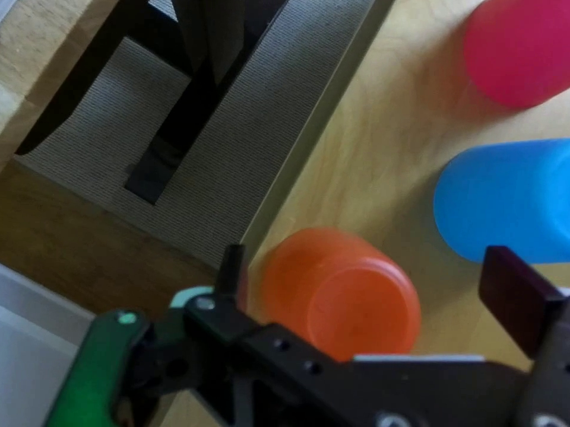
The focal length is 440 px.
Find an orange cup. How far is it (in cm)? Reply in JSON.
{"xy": [363, 309], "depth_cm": 18.1}
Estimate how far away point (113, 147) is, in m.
1.012
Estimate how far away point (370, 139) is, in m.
0.270
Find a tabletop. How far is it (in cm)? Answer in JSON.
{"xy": [372, 171], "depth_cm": 27.0}
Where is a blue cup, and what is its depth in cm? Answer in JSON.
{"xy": [538, 199], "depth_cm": 19.3}
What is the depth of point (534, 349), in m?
0.128
